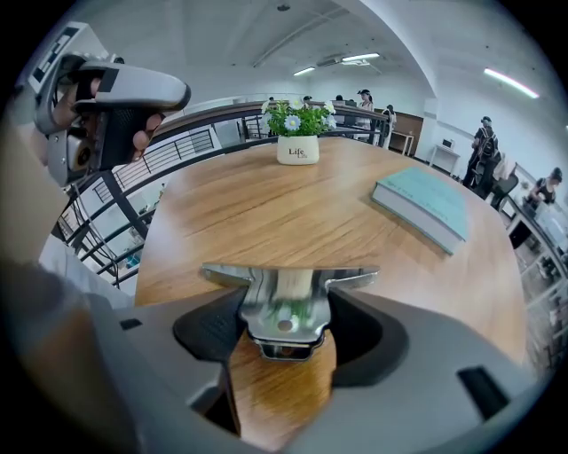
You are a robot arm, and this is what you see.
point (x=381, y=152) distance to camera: 48.8 cm
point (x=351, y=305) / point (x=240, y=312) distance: 6.6 cm
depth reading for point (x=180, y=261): 14.6 cm
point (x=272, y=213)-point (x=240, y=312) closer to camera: point (x=240, y=312)
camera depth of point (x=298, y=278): 9.7 cm
